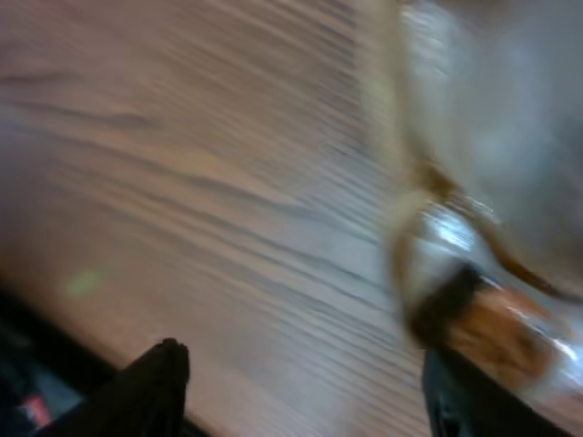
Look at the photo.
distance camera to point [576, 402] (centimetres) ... 13.0
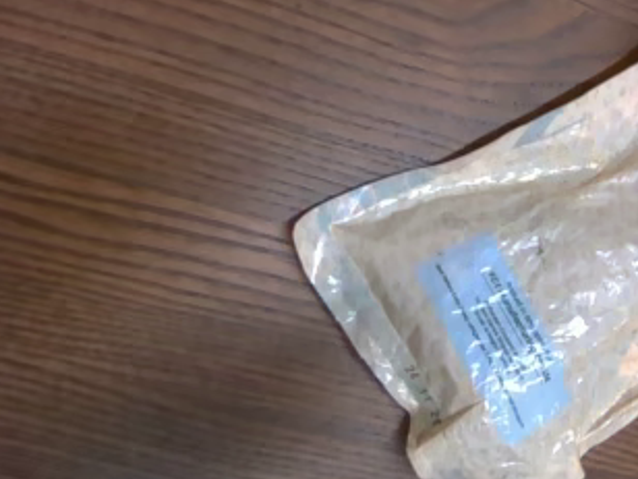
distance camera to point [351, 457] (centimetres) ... 27.0
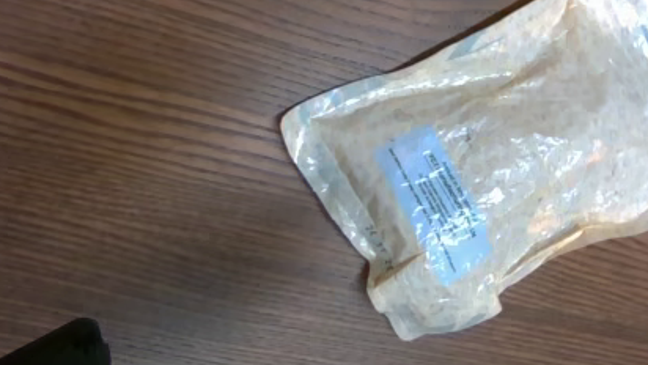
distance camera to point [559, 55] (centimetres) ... 26.6
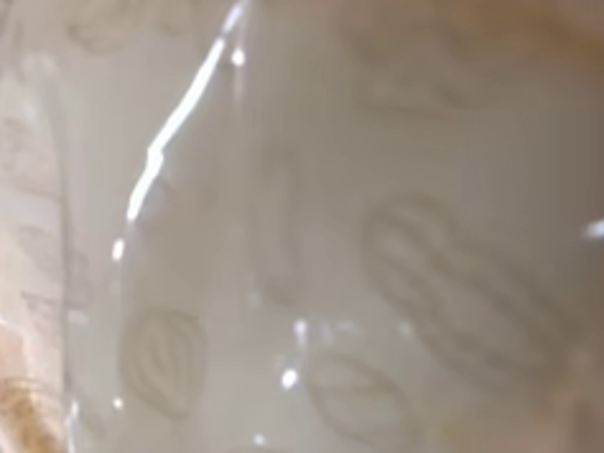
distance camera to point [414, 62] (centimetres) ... 7.7
